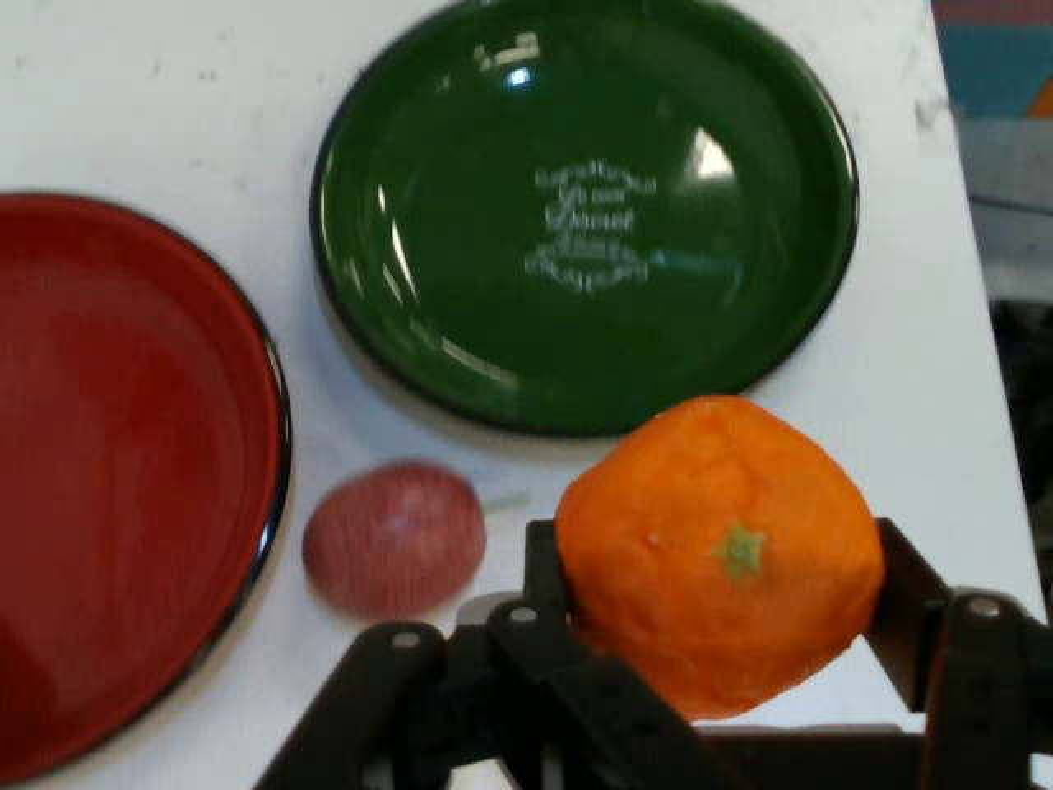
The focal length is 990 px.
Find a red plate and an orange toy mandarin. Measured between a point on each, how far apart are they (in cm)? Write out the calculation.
Red plate: pixel (143, 407), depth ≈ 41.4 cm
Orange toy mandarin: pixel (721, 547), depth ≈ 15.2 cm
Offset across the image ≈ 18.9 cm
Depth offset = 41.4 - 15.2 = 26.2 cm
Straight-line distance = √(offset across the image² + depth offset²) = √(18.9² + 26.2²) = 32.3 cm
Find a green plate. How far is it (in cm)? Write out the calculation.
Location: (586, 204)
Edge pixels: (311, 217), (856, 217)
Span in the image = 856 - 311 = 545 px
Real span ≈ 22.4 cm
Depth = focal length · real span / span in the image = 990 · 22.4 / 545 = 40.7 cm
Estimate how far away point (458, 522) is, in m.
0.351
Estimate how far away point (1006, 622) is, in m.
0.130
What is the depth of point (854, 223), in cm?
40.5
